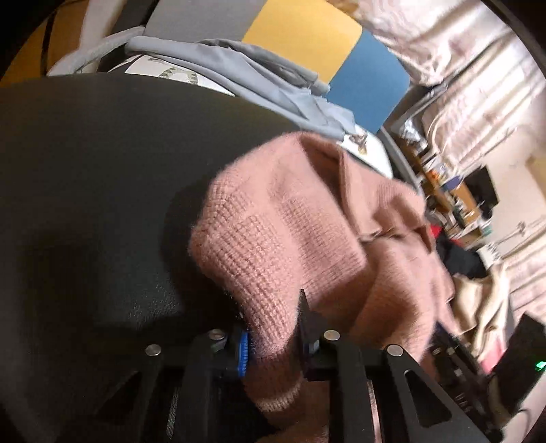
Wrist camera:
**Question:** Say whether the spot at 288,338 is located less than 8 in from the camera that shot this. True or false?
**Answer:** True

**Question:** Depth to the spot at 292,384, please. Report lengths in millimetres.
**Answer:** 85 mm

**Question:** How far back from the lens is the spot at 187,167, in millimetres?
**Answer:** 168 mm

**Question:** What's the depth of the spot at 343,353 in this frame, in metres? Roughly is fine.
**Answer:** 0.06 m

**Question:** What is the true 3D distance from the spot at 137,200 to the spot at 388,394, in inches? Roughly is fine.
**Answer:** 7 in

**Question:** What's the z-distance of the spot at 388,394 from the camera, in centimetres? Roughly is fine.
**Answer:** 5 cm

